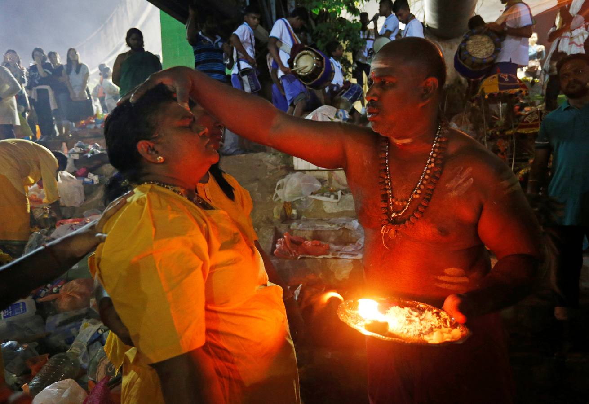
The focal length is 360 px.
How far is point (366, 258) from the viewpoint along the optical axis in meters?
2.16

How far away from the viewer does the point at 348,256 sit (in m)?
5.16

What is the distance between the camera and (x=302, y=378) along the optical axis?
421 centimetres

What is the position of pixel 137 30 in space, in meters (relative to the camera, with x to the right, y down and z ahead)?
(-3.07, -3.36, 7.12)

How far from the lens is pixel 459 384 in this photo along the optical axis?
1888 millimetres

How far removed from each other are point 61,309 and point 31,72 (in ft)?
32.8

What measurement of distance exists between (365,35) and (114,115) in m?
9.39

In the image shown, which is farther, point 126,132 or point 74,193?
point 74,193

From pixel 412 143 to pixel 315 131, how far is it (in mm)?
530

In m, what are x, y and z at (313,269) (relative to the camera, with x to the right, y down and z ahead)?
(0.27, 0.97, 5.25)

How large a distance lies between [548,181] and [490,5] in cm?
1043

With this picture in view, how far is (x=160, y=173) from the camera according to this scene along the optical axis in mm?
1586

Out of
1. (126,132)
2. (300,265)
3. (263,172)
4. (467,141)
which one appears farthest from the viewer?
(263,172)

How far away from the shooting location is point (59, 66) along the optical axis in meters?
11.8

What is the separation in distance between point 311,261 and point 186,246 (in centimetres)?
406

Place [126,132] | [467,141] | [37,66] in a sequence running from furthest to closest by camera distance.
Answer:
[37,66] > [467,141] > [126,132]

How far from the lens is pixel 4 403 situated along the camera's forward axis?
1.20 metres

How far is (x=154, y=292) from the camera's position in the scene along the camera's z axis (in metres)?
1.25

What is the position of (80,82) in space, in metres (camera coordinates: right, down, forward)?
(-7.01, -3.91, 11.93)

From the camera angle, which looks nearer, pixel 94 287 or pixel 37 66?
pixel 94 287

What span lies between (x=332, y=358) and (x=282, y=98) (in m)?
5.79

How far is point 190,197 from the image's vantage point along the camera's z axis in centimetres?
164

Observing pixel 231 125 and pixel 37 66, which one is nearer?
pixel 231 125
